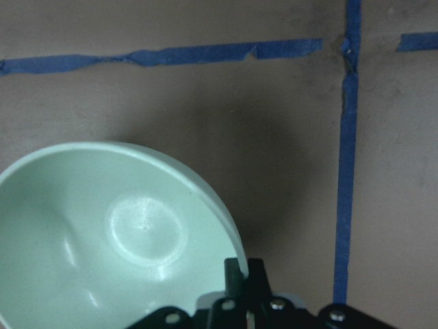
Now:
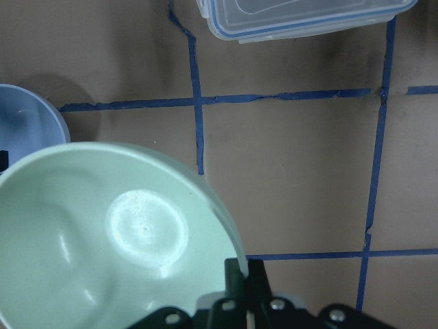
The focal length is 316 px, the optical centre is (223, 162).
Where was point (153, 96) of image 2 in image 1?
out of view
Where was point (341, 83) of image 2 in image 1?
[259, 29]
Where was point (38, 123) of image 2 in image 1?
out of view
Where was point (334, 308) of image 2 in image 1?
on the gripper
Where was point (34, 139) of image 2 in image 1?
out of view
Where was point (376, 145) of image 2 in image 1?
[341, 160]
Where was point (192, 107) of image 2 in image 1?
out of view
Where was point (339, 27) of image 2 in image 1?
out of view
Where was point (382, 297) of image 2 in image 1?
out of view
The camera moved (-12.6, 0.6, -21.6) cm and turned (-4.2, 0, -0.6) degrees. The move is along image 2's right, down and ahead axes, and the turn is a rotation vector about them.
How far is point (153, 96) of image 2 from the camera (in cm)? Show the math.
In image 1: out of view, so can't triangulate
Depth by eye ~ 40.6 cm
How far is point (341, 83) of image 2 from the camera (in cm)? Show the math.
In image 1: (259, 29)
Lens distortion: small
With the camera's turn undone = (259, 29) rotated by (4.2, 0, 0.6) degrees = (262, 1)
Disparity in y = 1 - 83 = -82 px
Pixels from centre = 1 - 162 = -161 px
Depth = (focal length * move down - pixels from centre * move ahead) / disparity = (316 * 0.6 - (-161) * (-21.6)) / (-82) = (189.6 - 3477.6) / (-82) = -3288 / (-82) = 40.1 cm
